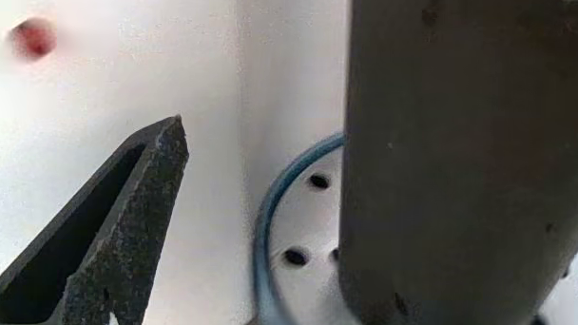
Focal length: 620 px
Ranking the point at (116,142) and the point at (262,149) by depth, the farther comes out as the point at (262,149).
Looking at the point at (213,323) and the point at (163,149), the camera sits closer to the point at (163,149).
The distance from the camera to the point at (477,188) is 116 millimeters.
